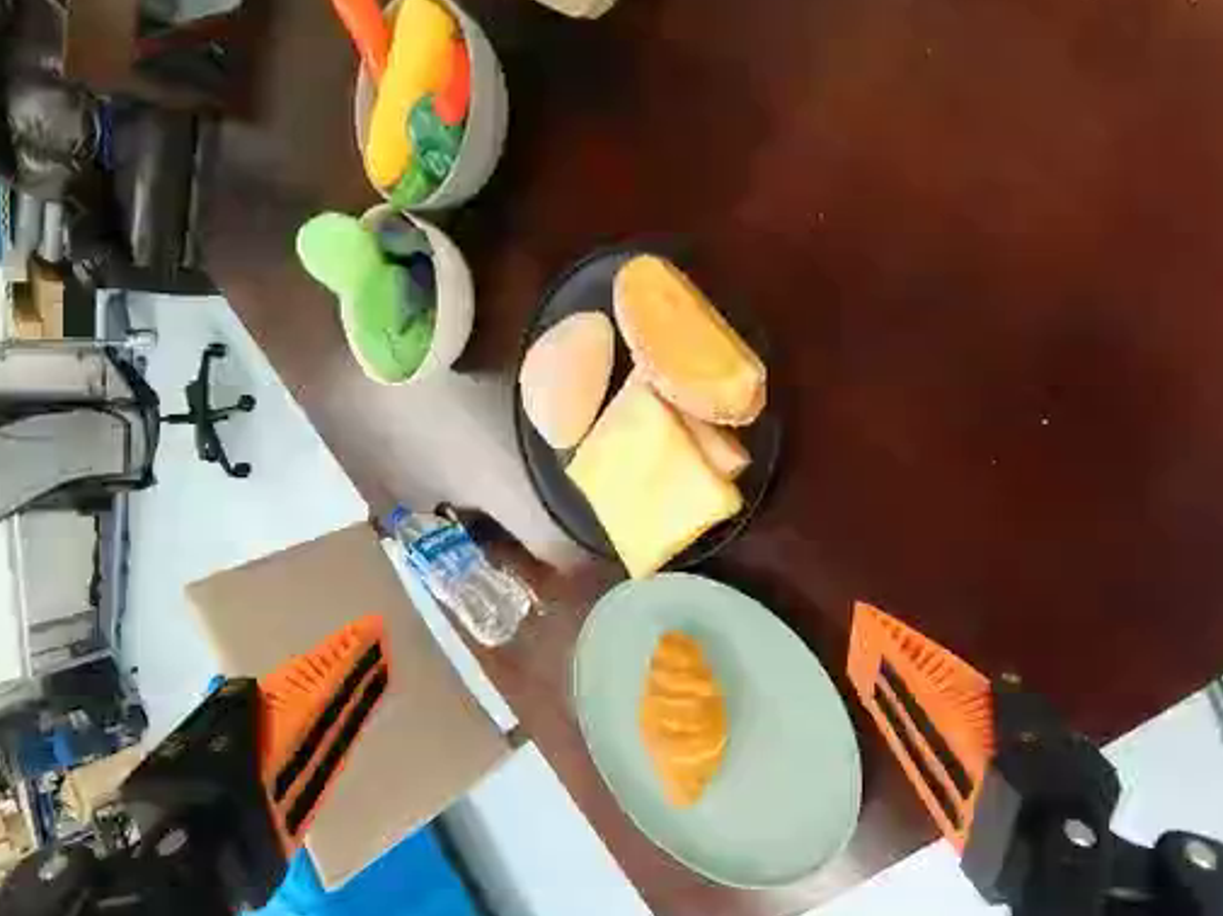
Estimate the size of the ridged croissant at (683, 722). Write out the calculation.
Actual size ≈ 13.5 cm
Edges: (666, 633), (698, 797)
Size in the image = √((698 - 666)² + (797 - 633)²) = 167 px
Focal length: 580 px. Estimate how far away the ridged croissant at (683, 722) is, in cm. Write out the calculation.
Distance from the camera = focal length · actual size / size in the image = 580 · 13.5 / 167 = 46.9 cm
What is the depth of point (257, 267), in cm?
85.3
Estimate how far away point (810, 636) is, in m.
0.419
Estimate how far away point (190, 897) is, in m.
0.093
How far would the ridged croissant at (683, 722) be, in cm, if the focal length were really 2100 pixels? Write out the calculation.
Distance from the camera = focal length · actual size / size in the image = 2100 · 13.5 / 167 = 169.8 cm
